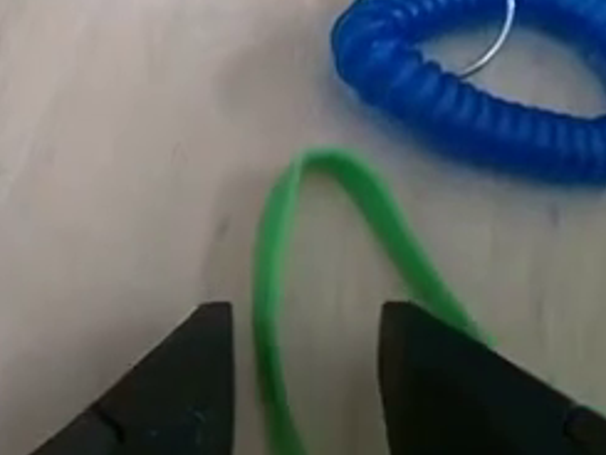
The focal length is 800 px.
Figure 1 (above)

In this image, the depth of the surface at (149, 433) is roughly 7.0 cm.
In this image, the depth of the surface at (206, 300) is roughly 11.2 cm.
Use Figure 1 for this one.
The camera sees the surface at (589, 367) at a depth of 12.4 cm.
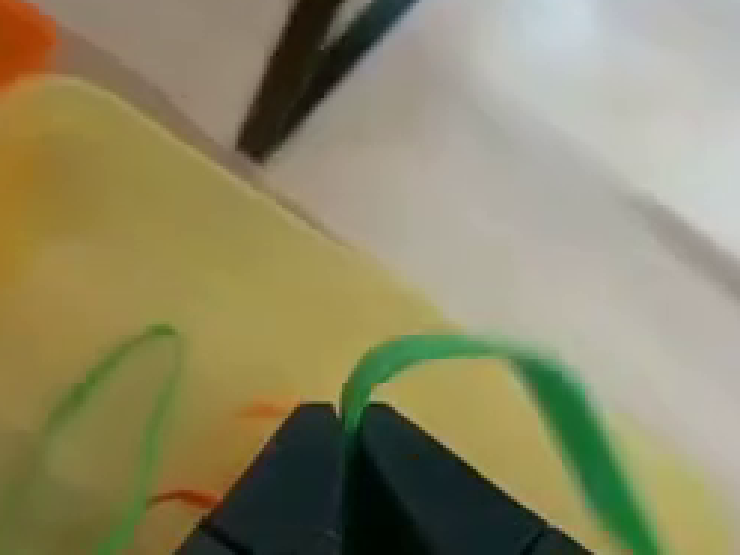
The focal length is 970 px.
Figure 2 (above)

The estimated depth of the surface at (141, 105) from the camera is 28.1 cm.
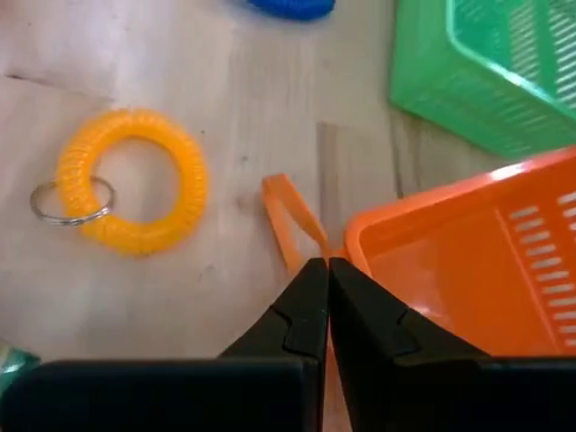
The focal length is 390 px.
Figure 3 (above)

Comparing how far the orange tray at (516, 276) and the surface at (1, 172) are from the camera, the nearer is the surface at (1, 172).
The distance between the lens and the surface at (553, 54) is 22.6 cm.
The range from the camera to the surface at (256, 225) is 15.7 cm.
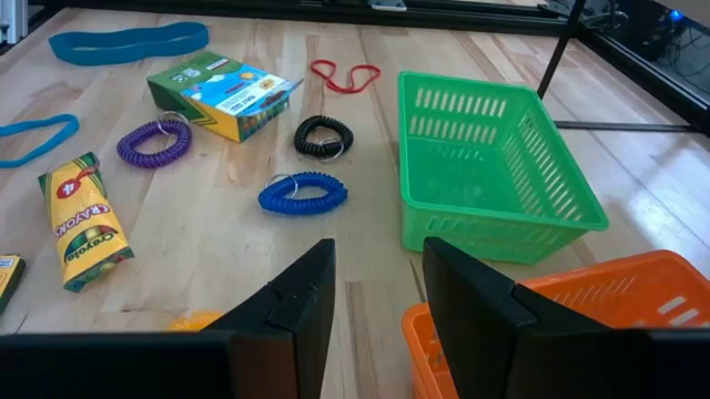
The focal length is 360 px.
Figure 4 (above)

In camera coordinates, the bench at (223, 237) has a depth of 23.1 cm.
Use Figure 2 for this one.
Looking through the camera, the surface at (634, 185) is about 31.1 cm away.
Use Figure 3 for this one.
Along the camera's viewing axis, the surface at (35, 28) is 14.5 cm out.
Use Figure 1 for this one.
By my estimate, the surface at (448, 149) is 12.8 cm from the camera.
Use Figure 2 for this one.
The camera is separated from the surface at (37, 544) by 23.6 cm.
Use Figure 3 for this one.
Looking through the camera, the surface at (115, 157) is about 14.2 cm away.
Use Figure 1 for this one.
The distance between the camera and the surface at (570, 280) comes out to 12.8 cm.
